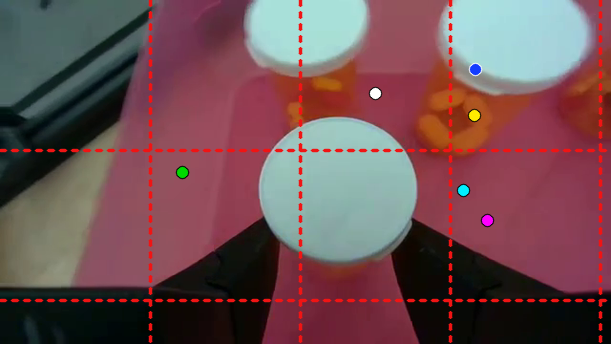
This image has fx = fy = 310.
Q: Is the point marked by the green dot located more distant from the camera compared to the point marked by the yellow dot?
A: yes
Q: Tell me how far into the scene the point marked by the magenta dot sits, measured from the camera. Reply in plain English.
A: Approximately 5.5 inches.
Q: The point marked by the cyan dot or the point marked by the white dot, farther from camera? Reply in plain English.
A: It's the point marked by the white dot.
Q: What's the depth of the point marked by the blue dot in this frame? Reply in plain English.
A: Looks like 3.8 inches.
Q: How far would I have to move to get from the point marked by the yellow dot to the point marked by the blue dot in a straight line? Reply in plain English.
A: About 1.1 inches apart.
